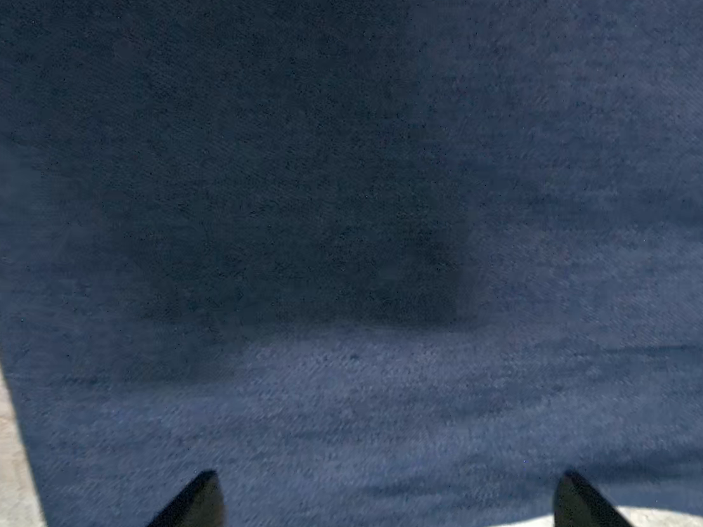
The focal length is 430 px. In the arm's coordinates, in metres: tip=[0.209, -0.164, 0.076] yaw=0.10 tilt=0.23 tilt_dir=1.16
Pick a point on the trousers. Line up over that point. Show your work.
Trousers: pixel (446, 150)
Going straight down, the gripper lands at: (374, 373)
Offset right in the image ≈ 0.021 m
Offset up in the image ≈ 0.065 m
Image right, in the arm's axes = (cos(yaw), sin(yaw)) = (cos(0.10), sin(0.10)) = (0.995, 0.100)
Image up, in the arm's axes = (-sin(yaw), cos(yaw)) = (-0.100, 0.995)
Move = offset right · image right + offset up · image up = 0.021 · (0.995, 0.100) + 0.065 · (-0.100, 0.995) = (0.014, 0.067) m
Target = tip + move = (0.209, -0.164) + (0.014, 0.067) = (0.223, -0.097) m
Distance to move = √(0.014² + 0.067²) = 0.068 m
Lined up to begin with (within 0.02 m)? 0.068 ≥ 0.02, so no
